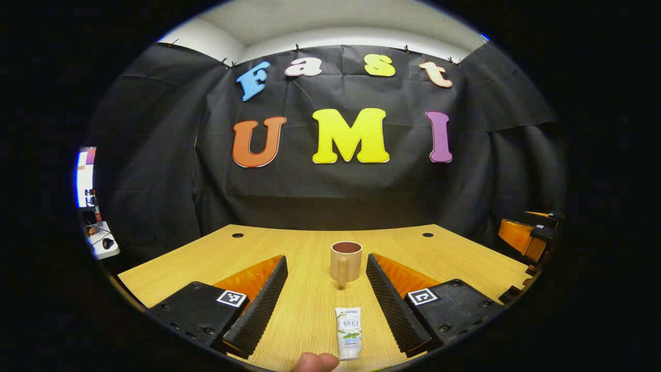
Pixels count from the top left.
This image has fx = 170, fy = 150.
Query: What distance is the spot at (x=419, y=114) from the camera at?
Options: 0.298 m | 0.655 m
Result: 0.655 m
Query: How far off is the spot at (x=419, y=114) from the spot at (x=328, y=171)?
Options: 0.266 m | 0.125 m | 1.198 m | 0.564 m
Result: 0.564 m
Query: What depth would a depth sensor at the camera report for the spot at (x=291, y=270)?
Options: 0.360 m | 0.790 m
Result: 0.360 m
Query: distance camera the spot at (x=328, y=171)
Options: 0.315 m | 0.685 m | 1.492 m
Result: 0.685 m
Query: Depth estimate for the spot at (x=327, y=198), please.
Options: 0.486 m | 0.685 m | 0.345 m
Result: 0.685 m
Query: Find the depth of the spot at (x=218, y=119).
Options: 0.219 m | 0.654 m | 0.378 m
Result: 0.654 m
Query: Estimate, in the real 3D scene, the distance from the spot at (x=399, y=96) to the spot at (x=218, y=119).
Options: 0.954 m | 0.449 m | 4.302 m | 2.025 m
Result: 0.954 m
